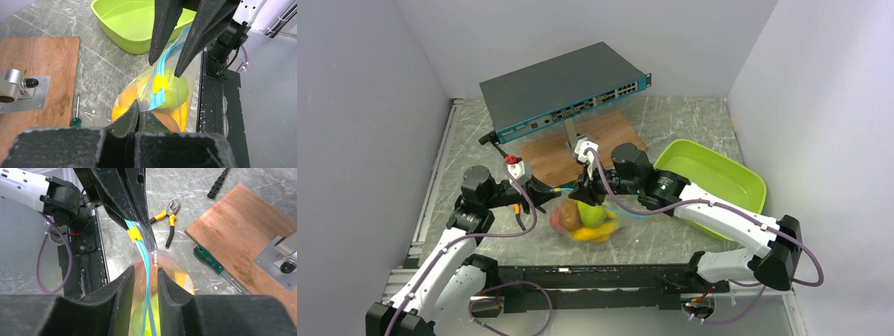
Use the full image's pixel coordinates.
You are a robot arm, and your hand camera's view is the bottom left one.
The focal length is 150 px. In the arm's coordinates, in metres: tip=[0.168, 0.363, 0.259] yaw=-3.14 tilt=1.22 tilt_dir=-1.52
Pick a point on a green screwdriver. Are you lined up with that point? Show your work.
Green screwdriver: pixel (208, 259)
Where the gripper would land if it went straight down: (160, 291)
Offset right in the picture ≈ 0.118 m
Offset up in the picture ≈ 0.074 m
Picture right, in the arm's axes = (cos(yaw), sin(yaw)) = (cos(-3.14), sin(-3.14)) = (-1.000, -0.002)
Picture up, in the arm's axes = (-sin(yaw), cos(yaw)) = (0.002, -1.000)
Move = offset right · picture right + offset up · picture up = 0.118 · (-1.000, -0.002) + 0.074 · (0.002, -1.000) = (-0.118, -0.074) m
Goal = tip + move = (0.168, 0.363) + (-0.118, -0.074) = (0.050, 0.289) m
Length of the move = √((-0.118)² + (-0.074)²) = 0.139 m
Lined up (within 0.02 m)? 0.139 ≥ 0.02, so no
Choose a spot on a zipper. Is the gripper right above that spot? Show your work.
Zipper: pixel (144, 252)
Where the gripper would land if it went straight down: (160, 291)
Offset right in the picture ≈ -0.003 m
Offset up in the picture ≈ 0.022 m
Picture right, in the arm's axes = (cos(yaw), sin(yaw)) = (cos(-3.14), sin(-3.14)) = (-1.000, -0.002)
Picture up, in the arm's axes = (-sin(yaw), cos(yaw)) = (0.002, -1.000)
Move = offset right · picture right + offset up · picture up = -0.003 · (-1.000, -0.002) + 0.022 · (0.002, -1.000) = (0.003, -0.022) m
Goal = tip + move = (0.168, 0.363) + (0.003, -0.022) = (0.171, 0.341) m
Length of the move = √(0.003² + (-0.022)²) = 0.022 m
Lined up (within 0.02 m)? 0.022 ≥ 0.02, so no
